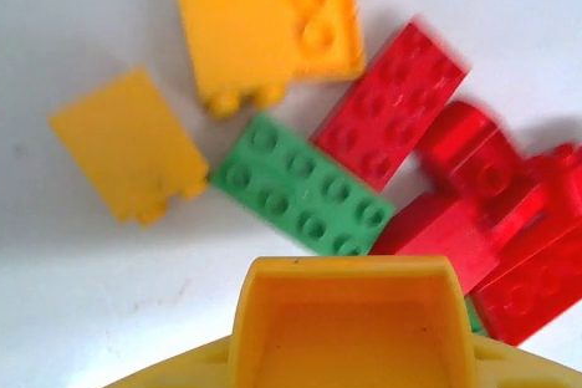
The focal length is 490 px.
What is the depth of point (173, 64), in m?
0.179
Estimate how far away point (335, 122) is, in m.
0.180
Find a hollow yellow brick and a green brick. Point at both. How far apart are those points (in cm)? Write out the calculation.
Hollow yellow brick: at (235, 15), depth ≈ 15.6 cm
Green brick: at (274, 170), depth ≈ 17.1 cm
Offset across the image ≈ 5.1 cm
Depth offset = 17.1 - 15.6 = 1.5 cm
Total distance = √(offset across the image² + depth offset²) = √(5.1² + 1.5²) = 5.3 cm
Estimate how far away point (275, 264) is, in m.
0.069
